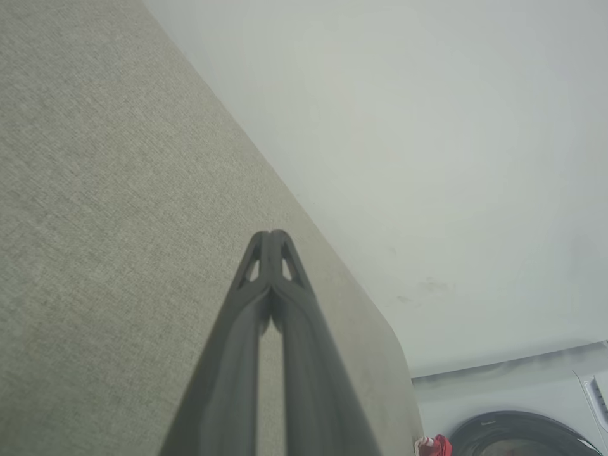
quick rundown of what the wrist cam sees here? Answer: A grey gripper points out over a plain beige-grey textured surface, with a big smooth white area to the upper right. In the bottom right corner there's part of a round, glossy black thing against white, with something red beside it.
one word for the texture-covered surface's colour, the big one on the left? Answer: Beige
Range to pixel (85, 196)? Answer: About 0.181 m from the camera.
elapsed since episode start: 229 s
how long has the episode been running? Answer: 229 seconds
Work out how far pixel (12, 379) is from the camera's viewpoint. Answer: 0.125 m from the camera.
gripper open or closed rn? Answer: It's closed, with the fingertips together.
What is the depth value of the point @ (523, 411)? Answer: The depth is 1.026 m.
